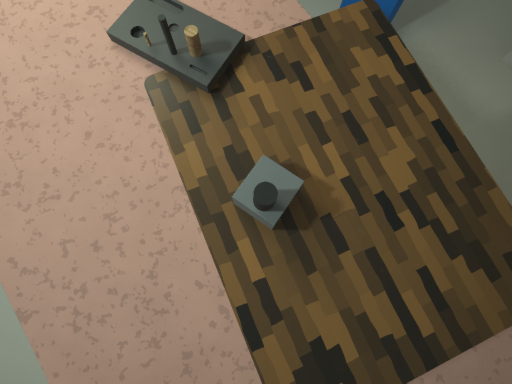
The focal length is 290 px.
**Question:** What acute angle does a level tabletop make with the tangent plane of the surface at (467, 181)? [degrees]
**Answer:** 0

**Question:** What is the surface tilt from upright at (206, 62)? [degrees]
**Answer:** 90

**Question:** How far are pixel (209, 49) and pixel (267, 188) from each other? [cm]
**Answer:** 25.2

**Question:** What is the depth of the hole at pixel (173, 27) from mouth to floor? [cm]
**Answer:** 0.4

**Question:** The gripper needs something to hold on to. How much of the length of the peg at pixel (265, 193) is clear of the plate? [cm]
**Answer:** 3.6

